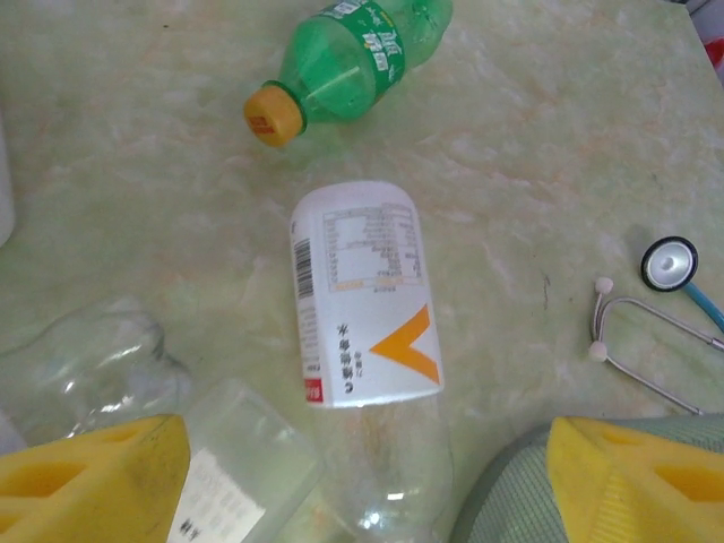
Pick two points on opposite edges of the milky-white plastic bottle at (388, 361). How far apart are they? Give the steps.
True span ≈ 6.2 cm
Edges: (303, 372), (439, 355)
Apparent span = √((439 − 303)² + (372 − 355)²) = 137 px
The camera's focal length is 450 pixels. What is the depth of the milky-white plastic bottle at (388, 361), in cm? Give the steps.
Depth = focal length × true span ÷ apparent span = 450 × 6.2 ÷ 137 = 20.4 cm
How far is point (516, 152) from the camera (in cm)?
34.8
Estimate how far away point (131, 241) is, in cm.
22.6
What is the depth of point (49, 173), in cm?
22.0
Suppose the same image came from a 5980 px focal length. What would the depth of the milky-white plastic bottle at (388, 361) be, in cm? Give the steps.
Depth = focal length × true span ÷ apparent span = 5980 × 6.2 ÷ 137 = 270.6 cm
